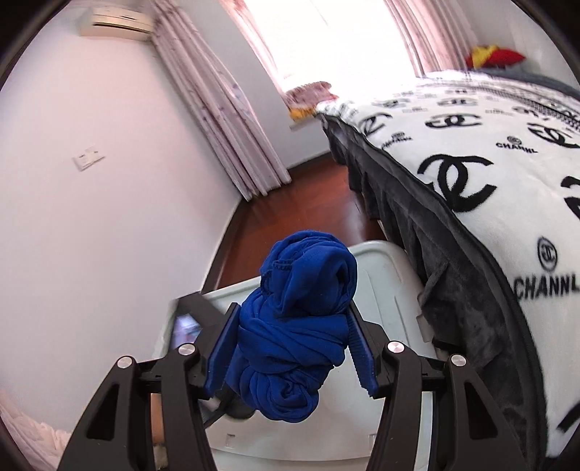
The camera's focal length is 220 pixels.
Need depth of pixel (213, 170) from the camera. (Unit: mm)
about 1689 mm
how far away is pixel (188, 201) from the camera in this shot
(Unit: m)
about 1.281 m
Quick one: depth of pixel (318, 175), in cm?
about 182.5 cm
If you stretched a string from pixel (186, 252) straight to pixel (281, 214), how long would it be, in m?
about 0.738 m
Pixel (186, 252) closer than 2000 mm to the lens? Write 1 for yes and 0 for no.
1
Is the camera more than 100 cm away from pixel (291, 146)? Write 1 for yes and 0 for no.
1
